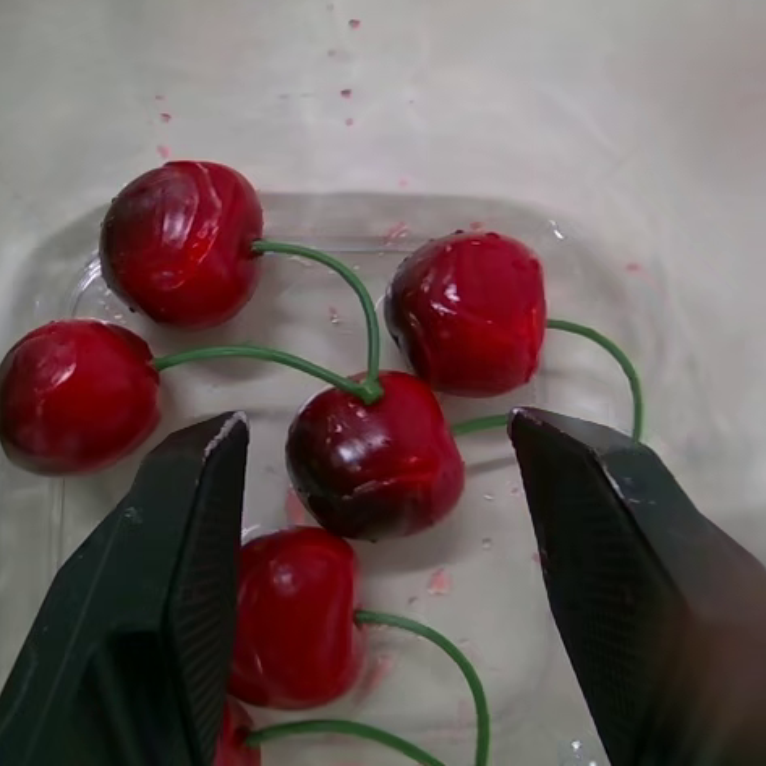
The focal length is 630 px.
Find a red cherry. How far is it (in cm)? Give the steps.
Pixel: (465, 308)
Edges: (465, 234), (465, 395)
Span in the image = 395 - 234 = 161 px
True span ≈ 3.0 cm
Depth = focal length × true span / span in the image = 630 × 3.0 / 161 = 11.7 cm
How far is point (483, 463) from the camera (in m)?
0.13
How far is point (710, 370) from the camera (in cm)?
13.3
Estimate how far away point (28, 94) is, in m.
0.14
